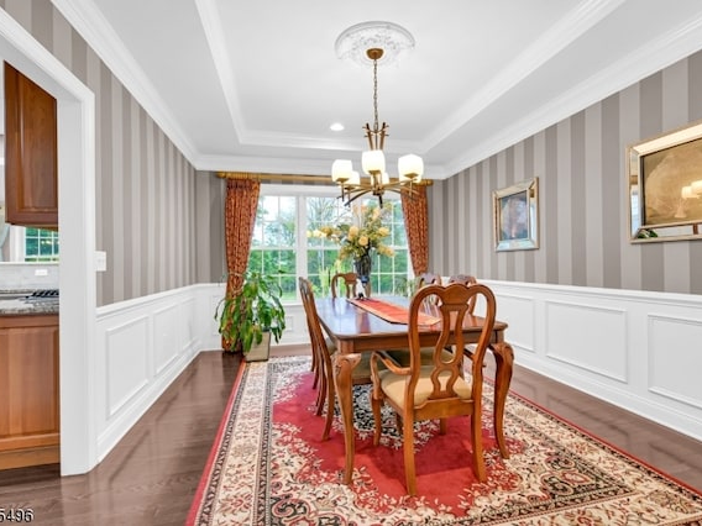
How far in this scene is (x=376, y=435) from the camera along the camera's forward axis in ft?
7.26

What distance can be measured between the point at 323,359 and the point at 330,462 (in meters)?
0.65

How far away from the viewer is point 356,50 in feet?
8.99

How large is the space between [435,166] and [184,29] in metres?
3.93

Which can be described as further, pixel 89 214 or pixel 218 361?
pixel 218 361

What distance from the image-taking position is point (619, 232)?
285 centimetres

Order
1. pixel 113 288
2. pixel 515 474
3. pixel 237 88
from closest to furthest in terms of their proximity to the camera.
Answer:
pixel 515 474 → pixel 113 288 → pixel 237 88

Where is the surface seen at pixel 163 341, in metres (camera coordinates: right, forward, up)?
(-1.73, 3.47, -0.73)

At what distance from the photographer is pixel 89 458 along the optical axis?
2.07 metres

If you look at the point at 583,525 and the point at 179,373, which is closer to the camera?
the point at 583,525

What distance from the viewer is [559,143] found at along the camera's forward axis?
3.44 meters

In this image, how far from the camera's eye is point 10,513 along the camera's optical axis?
1.72 metres

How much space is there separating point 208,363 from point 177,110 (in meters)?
2.69

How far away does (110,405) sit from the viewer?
2.37 meters

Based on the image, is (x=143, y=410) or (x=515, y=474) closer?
(x=515, y=474)

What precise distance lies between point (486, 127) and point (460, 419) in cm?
303

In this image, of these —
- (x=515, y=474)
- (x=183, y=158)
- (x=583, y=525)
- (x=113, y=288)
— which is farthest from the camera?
(x=183, y=158)

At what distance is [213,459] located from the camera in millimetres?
2140

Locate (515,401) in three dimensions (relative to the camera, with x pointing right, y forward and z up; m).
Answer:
(1.31, 2.90, -1.10)

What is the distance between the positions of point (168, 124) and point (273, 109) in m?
1.02

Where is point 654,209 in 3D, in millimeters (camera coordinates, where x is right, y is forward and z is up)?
(2163, 2573, 383)

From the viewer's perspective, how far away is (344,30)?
8.48 ft

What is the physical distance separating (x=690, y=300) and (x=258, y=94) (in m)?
3.75
